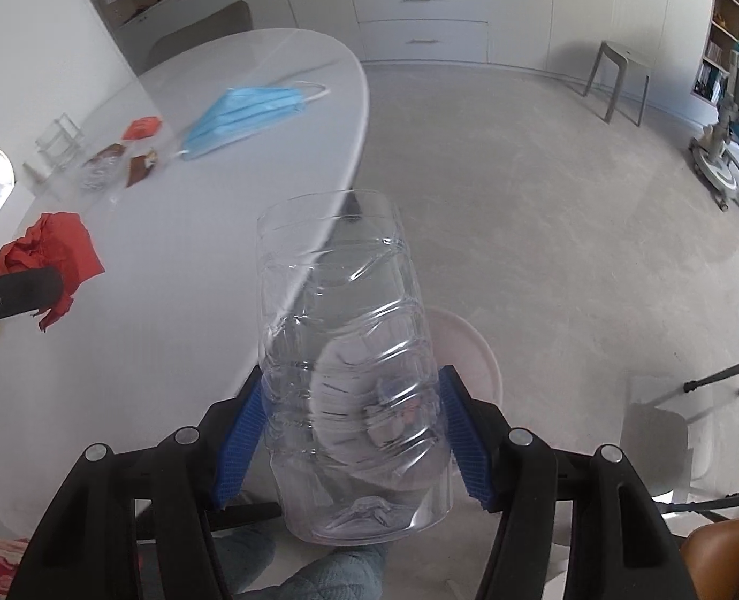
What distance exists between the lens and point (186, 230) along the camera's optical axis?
0.29 m

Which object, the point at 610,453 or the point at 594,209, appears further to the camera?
the point at 594,209

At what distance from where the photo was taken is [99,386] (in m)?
0.23

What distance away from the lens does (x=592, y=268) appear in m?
0.99

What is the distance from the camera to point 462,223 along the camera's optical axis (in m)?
1.14

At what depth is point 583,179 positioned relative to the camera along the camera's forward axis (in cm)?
116.2

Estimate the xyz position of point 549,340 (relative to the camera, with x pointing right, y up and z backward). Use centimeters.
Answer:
(56.2, -12.8, -91.5)

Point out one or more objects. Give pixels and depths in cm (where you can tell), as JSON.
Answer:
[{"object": "round pale bin", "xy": [466, 350], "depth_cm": 45.9}, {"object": "grey stool", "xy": [619, 79]}, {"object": "clear plastic bottle", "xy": [349, 344]}]

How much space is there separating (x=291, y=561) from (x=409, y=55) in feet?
8.45

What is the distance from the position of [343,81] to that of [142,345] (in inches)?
15.55

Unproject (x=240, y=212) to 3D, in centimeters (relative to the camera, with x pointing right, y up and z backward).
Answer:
(-12.1, 8.2, -28.6)

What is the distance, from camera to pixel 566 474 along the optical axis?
65 mm

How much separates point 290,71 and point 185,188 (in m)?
0.26

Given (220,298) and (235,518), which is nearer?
(220,298)

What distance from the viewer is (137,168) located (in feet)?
1.16

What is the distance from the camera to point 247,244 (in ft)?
0.88

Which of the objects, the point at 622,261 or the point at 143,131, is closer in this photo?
the point at 143,131

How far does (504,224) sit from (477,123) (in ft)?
2.09
